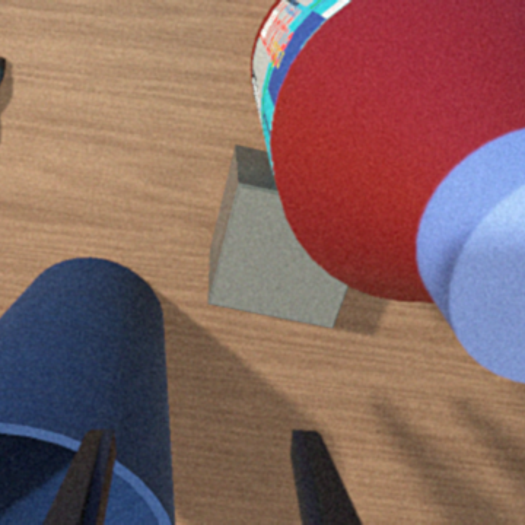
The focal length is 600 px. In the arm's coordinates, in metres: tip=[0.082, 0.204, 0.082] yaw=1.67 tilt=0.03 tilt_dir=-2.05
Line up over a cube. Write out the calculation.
Cube: at (266, 253)
Where the gripper would land: (212, 173)
Offset right in the picture ≈ 0.018 m
Offset up in the picture ≈ -0.012 m
Picture right, in the arm's axes = (cos(yaw), sin(yaw)) = (cos(1.67), sin(1.67)) = (-0.099, 0.995)
Picture up, in the arm's axes = (-sin(yaw), cos(yaw)) = (-0.995, -0.099)
Move = offset right × picture right + offset up × picture up = 0.018 × (-0.099, 0.995) + (-0.012) × (-0.995, -0.099) = (0.010, 0.019) m
Goal = tip + move = (0.082, 0.204) + (0.010, 0.019) = (0.092, 0.223) m
Distance to move = √(0.010² + 0.019²) = 0.021 m
Lined up already (within 0.02 m)? 0.021 ≥ 0.02, so no
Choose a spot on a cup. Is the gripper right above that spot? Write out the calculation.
Cup: at (40, 388)
Where the gripper would land: (212, 173)
Offset right in the picture ≈ -0.043 m
Offset up in the picture ≈ -0.026 m
Picture right, in the arm's axes = (cos(yaw), sin(yaw)) = (cos(1.67), sin(1.67)) = (-0.099, 0.995)
Picture up, in the arm's axes = (-sin(yaw), cos(yaw)) = (-0.995, -0.099)
Move = offset right × picture right + offset up × picture up = -0.043 × (-0.099, 0.995) + (-0.026) × (-0.995, -0.099) = (0.030, -0.040) m
Goal = tip + move = (0.082, 0.204) + (0.030, -0.040) = (0.112, 0.164) m
Distance to move = √(0.030² + (-0.040)²) = 0.050 m
Lined up (within 0.02 m)? 0.050 ≥ 0.02, so no
